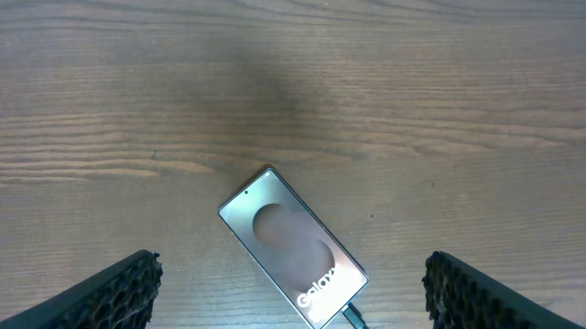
What's the along-axis gap between the gripper tips and the phone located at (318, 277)? Round it.
Answer:
6 in along the approach axis.
Is the phone located on the left relative to the gripper in this image?
Answer:
No
Which one, up or down in the camera frame, makes the tool point straight at the phone?
Answer:
Direction: down.
